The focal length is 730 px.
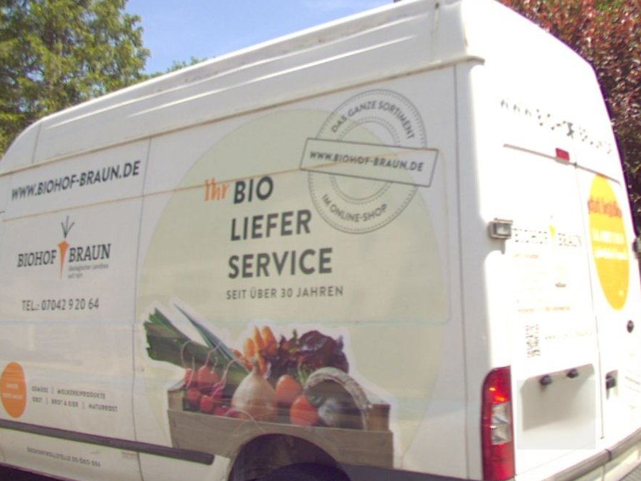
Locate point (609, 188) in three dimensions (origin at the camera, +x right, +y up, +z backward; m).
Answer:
(0.89, 0.15, -2.27)

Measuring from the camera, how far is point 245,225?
10.6 feet

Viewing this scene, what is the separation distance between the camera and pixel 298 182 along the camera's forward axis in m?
3.07

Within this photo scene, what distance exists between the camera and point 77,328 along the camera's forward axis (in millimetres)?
3887

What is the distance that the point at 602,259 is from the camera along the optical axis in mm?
2264

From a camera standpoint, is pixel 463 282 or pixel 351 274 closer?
pixel 463 282

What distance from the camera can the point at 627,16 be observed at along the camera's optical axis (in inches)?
93.0

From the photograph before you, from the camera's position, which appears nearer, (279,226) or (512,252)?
(512,252)

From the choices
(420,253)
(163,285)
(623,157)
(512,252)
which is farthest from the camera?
(163,285)

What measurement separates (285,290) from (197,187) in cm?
79

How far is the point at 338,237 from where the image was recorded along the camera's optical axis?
9.45 ft

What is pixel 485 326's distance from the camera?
7.96 ft

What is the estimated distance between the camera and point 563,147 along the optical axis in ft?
7.90

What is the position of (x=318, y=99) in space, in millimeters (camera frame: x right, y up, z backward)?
(-8, 572, -3069)

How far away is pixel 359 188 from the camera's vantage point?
2.86 m

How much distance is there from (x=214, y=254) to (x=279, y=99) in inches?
28.8

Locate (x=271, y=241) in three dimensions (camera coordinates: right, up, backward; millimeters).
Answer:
(-206, -4, -3087)

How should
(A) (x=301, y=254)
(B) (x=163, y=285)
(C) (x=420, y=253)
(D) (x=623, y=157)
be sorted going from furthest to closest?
1. (B) (x=163, y=285)
2. (A) (x=301, y=254)
3. (C) (x=420, y=253)
4. (D) (x=623, y=157)

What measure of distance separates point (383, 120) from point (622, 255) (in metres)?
1.03

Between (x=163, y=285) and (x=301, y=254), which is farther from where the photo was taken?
(x=163, y=285)

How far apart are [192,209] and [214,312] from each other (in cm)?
52

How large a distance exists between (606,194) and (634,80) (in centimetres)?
34

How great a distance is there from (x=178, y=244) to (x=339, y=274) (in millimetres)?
967
